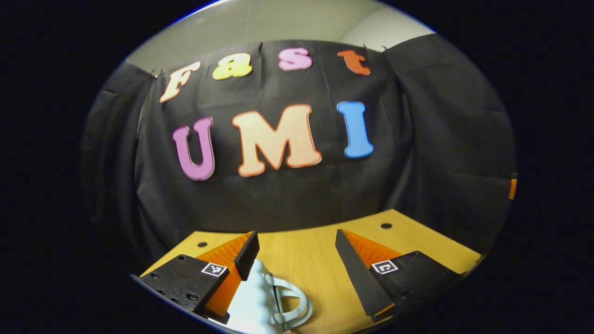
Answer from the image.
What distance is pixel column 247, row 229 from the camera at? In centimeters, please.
That's 63.6 centimeters.

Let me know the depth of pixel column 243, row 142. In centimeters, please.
59.1 centimeters from the camera.

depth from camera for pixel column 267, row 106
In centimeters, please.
Roughly 59.2 centimeters from the viewpoint.

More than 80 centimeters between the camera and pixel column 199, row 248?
no

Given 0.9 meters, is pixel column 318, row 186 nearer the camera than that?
yes

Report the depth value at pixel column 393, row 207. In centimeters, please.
The camera is 68.1 centimeters from pixel column 393, row 207.

